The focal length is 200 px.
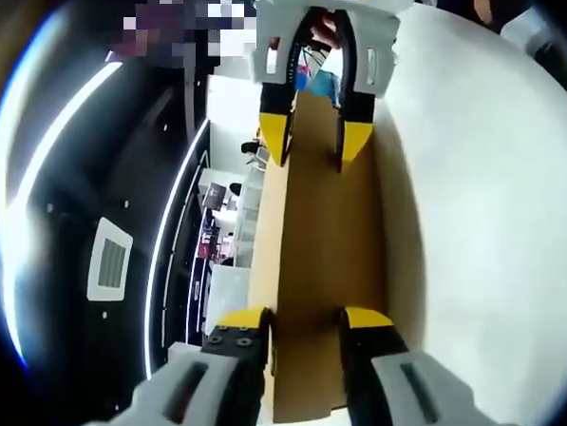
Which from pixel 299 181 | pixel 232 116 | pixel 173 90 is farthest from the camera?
pixel 232 116

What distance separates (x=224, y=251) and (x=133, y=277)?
190.1 cm

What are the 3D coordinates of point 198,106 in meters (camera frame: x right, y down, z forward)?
(-2.234, -2.765, 4.341)

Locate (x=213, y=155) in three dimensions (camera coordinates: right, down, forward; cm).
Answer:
(-234.7, -190.5, 618.8)

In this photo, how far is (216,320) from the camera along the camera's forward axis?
105.2cm

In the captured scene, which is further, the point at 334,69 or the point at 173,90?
the point at 173,90

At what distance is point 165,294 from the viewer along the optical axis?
414.5cm

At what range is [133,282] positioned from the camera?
2.705m

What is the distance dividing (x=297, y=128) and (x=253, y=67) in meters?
0.070

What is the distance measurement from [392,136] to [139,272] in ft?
13.589

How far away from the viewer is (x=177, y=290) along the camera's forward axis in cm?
474.5

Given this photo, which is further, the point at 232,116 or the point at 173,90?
the point at 232,116

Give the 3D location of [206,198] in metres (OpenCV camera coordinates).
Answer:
(-1.504, -0.294, 3.711)

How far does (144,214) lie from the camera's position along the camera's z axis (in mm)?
3082

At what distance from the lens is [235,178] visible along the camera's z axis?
5779 mm

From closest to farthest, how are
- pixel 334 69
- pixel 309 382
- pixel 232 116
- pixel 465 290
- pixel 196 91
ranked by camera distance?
pixel 465 290 < pixel 309 382 < pixel 334 69 < pixel 196 91 < pixel 232 116

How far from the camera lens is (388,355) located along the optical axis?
55 mm

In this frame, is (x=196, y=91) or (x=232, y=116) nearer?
(x=196, y=91)

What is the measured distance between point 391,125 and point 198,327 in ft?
20.641

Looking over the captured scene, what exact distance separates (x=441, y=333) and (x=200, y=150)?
240.65 inches

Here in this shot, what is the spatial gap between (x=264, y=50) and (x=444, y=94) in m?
0.145

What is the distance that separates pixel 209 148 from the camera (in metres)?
5.933

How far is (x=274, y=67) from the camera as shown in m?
0.112
